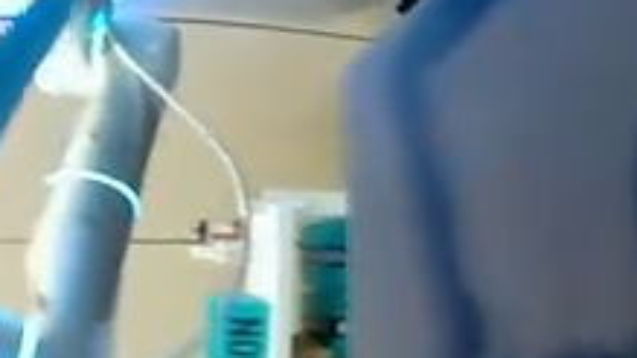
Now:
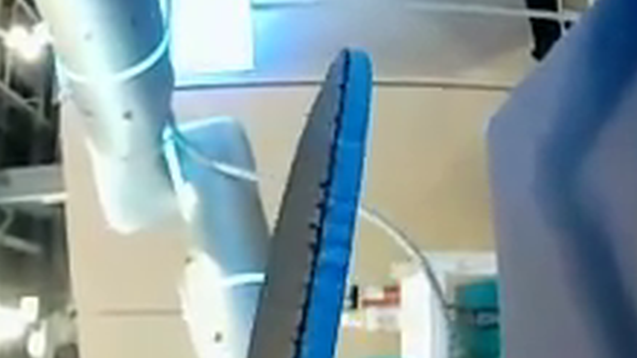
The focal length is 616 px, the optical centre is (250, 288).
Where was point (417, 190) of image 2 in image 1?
[269, 130]
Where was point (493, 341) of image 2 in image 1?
[338, 279]
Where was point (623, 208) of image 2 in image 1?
[471, 150]
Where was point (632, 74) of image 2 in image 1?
[491, 31]
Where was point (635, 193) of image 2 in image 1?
[483, 137]
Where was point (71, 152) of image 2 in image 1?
out of view
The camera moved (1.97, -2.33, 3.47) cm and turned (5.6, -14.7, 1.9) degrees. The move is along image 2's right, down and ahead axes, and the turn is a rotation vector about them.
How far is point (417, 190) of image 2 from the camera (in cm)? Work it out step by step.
In image 1: (269, 130)
Lens distortion: small
Corrected for the turn = (269, 130) rotated by (-5.6, 14.7, -1.9) degrees = (426, 185)
Shift in x = 426 - 417 = 9 px, too small to triangulate
Estimated depth ~ 208.0 cm
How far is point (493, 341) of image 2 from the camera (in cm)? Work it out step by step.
In image 1: (338, 279)
Lens distortion: too large to triangulate
Estimated depth ~ 180.1 cm
